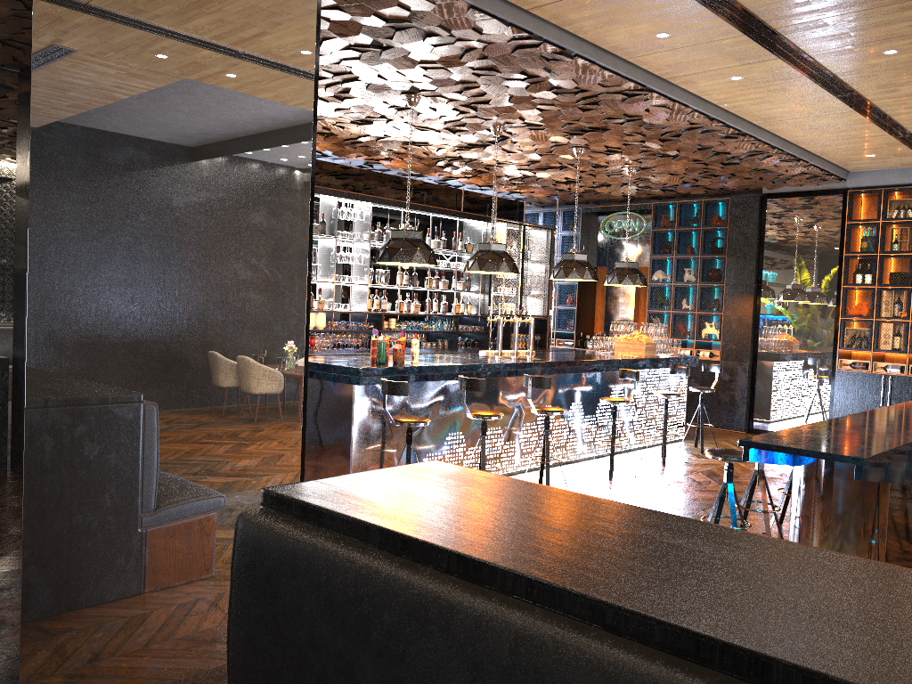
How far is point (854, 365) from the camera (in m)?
10.698
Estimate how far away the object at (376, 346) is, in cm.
713.1
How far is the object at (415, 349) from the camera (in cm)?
718.1
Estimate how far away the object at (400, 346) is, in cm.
722.8
